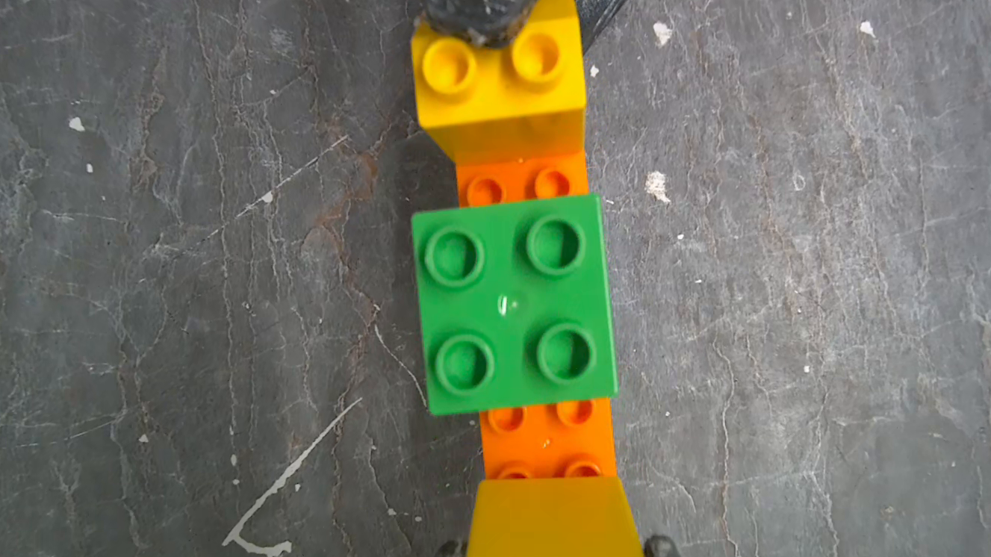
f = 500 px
Based on the image, is the green square brick at <514, 305> more than 0.02 m across?
Yep.

The green square brick at <514, 305> doesn't move. Which direction in the frame, up or down, does the long orange plate at <550, 443> have to travel to reach it?
up

